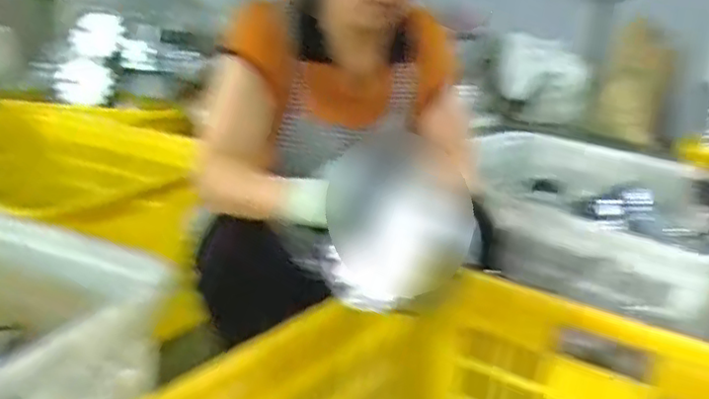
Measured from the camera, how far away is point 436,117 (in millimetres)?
1181

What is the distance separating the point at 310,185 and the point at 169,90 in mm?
1401

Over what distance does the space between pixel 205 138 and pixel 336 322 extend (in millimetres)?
393

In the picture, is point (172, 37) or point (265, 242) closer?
point (265, 242)

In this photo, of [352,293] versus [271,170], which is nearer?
[352,293]

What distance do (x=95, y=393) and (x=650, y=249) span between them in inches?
36.84

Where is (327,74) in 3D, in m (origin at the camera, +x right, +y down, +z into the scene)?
(-0.043, -0.199, 1.075)

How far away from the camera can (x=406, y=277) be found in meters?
0.788

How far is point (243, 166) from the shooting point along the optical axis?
1.066 meters

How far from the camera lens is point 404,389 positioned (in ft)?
3.060

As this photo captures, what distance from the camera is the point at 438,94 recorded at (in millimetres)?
1165

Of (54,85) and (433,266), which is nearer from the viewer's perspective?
(433,266)

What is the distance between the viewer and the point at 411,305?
2.635 ft

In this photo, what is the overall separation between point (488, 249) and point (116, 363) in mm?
743

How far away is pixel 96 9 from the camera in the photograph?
2.044 m

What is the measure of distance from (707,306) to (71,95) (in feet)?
5.986

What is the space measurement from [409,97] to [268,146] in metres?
0.258

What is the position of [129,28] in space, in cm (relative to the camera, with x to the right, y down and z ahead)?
(-68.5, -52.3, 205.8)

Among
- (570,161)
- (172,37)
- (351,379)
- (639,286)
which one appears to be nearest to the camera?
(351,379)

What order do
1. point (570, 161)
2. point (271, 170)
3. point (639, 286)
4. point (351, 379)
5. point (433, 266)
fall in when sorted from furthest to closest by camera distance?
point (570, 161)
point (639, 286)
point (271, 170)
point (351, 379)
point (433, 266)

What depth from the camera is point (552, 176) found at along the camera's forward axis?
186.2cm

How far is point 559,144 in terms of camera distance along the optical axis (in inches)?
73.31

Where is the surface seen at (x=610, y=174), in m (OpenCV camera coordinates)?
(0.708, -0.070, 1.866)
